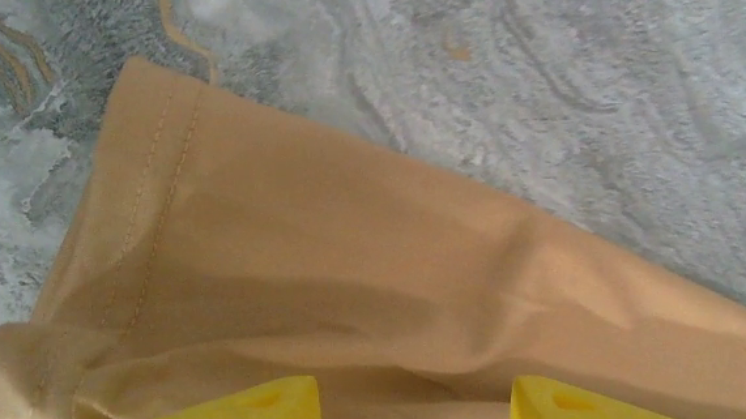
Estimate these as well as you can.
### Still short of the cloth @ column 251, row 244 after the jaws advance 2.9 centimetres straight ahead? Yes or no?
Yes.

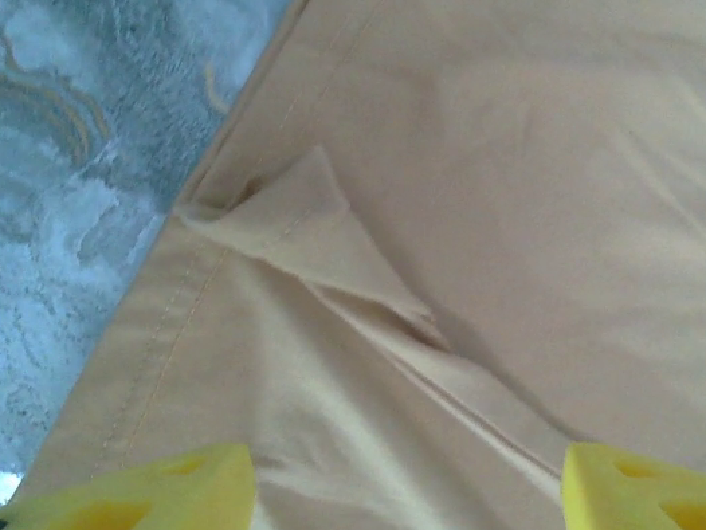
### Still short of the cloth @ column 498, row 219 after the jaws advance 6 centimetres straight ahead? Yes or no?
Yes.

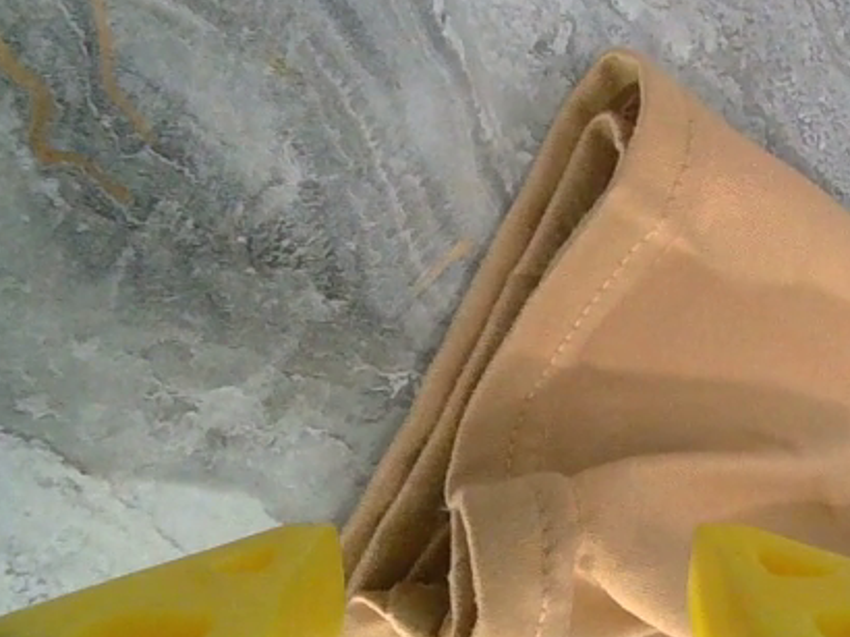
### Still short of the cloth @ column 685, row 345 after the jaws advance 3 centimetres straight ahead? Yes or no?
Yes.

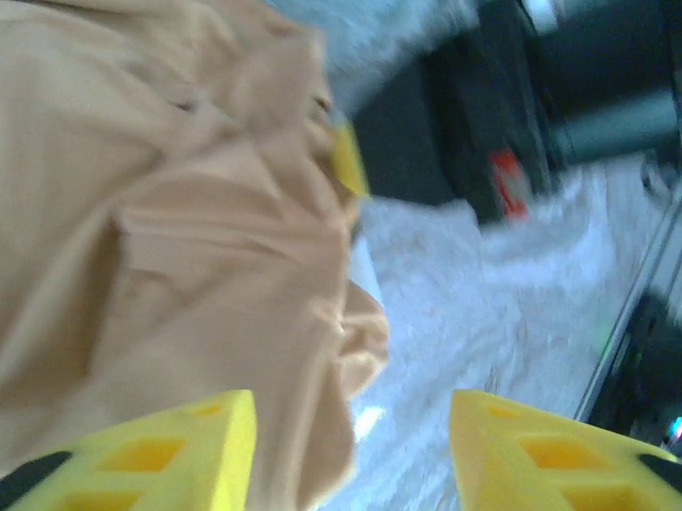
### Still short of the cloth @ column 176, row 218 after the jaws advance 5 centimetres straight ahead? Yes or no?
Yes.

